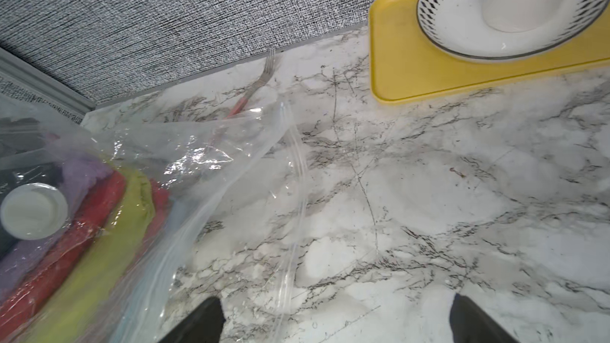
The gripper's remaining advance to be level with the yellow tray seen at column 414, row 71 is 0.324 m.
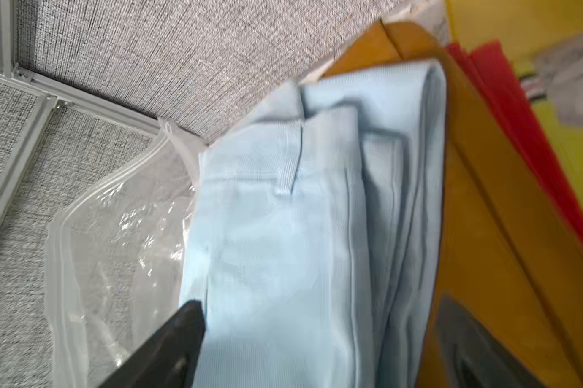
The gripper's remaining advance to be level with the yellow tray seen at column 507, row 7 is 0.297 m.
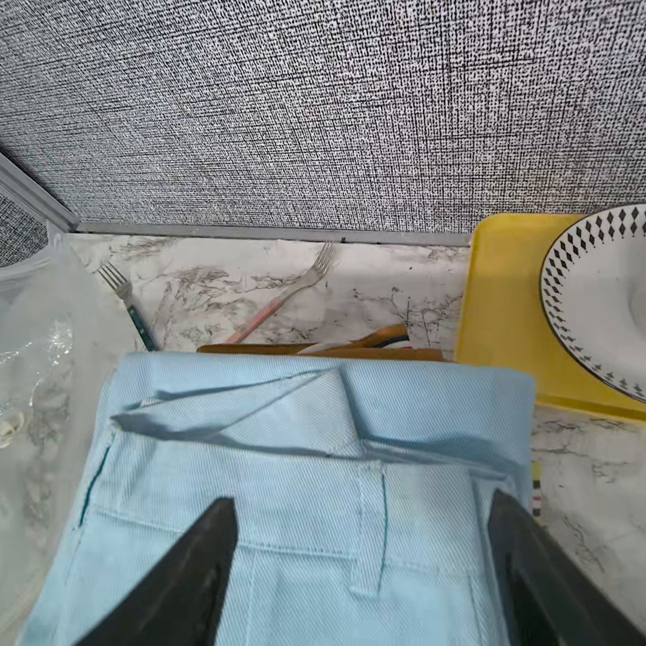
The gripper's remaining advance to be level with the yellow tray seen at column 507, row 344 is 0.267 m.
